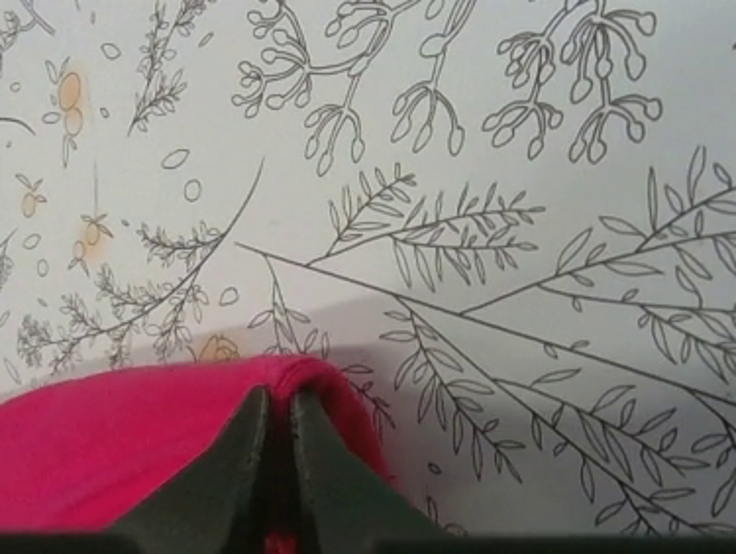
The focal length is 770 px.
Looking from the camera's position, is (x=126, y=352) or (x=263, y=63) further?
(x=126, y=352)

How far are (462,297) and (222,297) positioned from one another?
68mm

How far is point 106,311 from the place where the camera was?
221 mm

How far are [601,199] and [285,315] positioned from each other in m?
0.075

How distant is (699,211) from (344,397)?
7.2 centimetres

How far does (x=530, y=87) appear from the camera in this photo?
14.0cm

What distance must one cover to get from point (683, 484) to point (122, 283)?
15.4cm

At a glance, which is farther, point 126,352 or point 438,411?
point 126,352

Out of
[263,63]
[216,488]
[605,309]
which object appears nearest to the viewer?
[216,488]

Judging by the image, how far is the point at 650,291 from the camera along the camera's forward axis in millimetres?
128

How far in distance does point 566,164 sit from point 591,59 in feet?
0.057

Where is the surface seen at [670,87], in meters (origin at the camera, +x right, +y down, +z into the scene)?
(0.047, -0.029, 0.126)

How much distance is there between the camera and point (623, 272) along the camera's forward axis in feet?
0.427

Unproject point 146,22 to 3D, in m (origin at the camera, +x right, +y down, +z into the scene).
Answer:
(-0.061, -0.070, 0.209)

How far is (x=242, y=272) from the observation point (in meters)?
0.185

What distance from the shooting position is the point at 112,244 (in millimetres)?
218

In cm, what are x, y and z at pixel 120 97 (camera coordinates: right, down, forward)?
(-7.1, -5.1, 21.6)

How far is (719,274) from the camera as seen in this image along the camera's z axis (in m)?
0.122

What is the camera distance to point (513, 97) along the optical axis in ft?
0.467

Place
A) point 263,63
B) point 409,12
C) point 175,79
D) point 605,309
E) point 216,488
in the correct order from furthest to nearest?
point 175,79 > point 263,63 > point 409,12 > point 605,309 > point 216,488

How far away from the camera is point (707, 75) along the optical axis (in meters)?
0.123

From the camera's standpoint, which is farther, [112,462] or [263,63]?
[112,462]

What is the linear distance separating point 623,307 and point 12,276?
0.679ft
